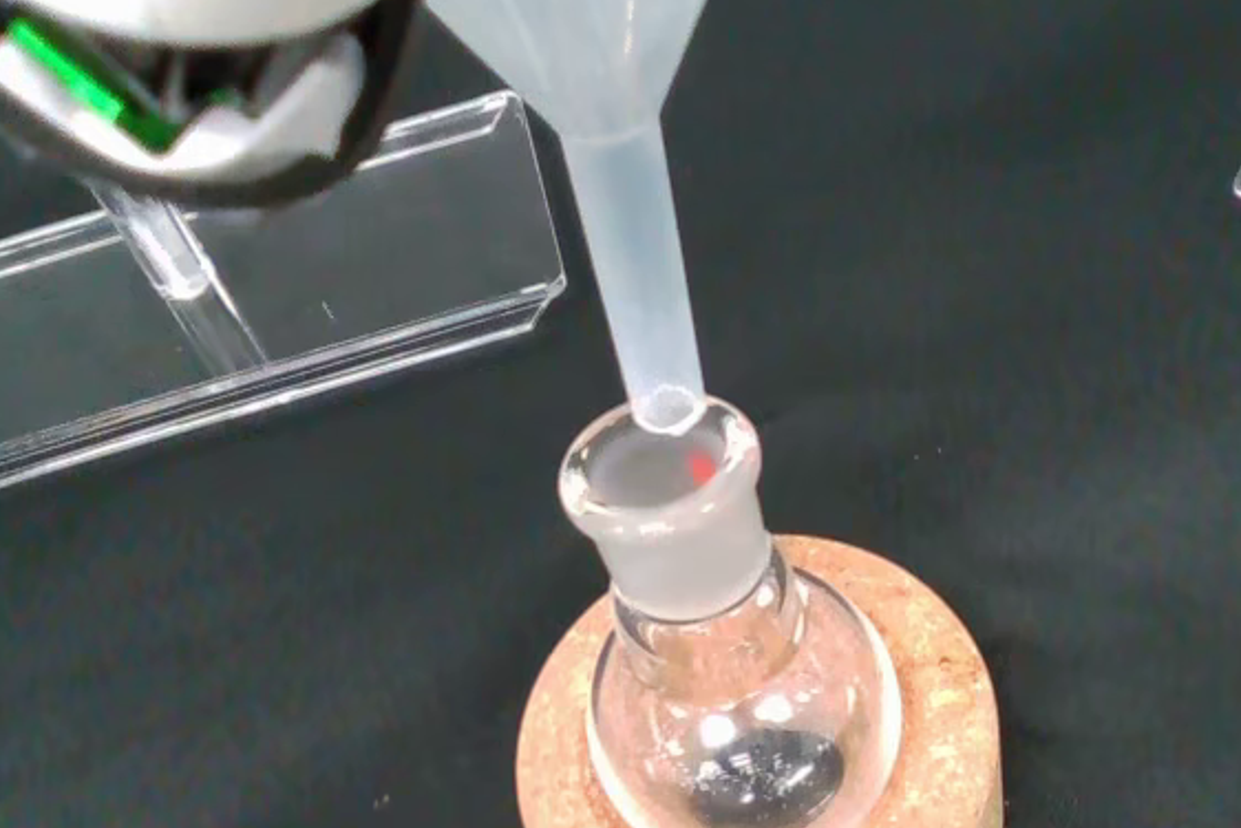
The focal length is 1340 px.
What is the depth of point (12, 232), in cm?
41.2
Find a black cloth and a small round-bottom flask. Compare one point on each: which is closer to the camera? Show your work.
Black cloth: at (1094, 389), depth ≈ 28.8 cm
Small round-bottom flask: at (745, 696), depth ≈ 19.3 cm
Comparison: 19.3 < 28.8
Answer: small round-bottom flask
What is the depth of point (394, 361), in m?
0.339
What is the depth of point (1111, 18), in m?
0.375
